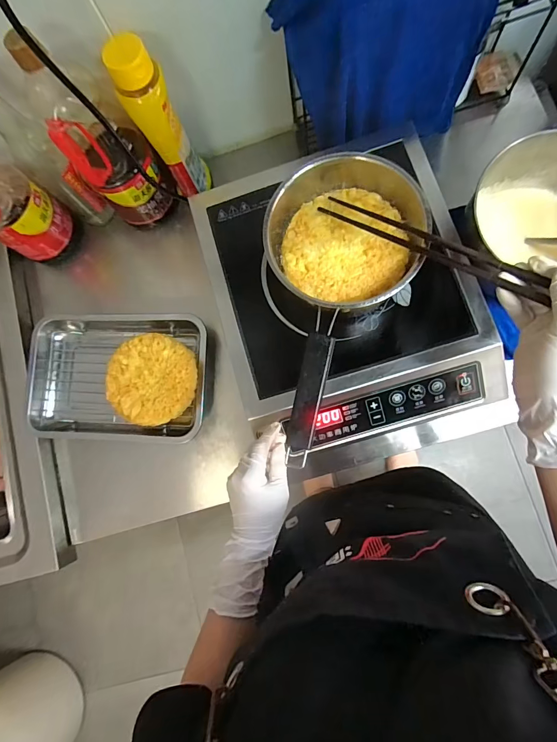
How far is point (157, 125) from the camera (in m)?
0.519
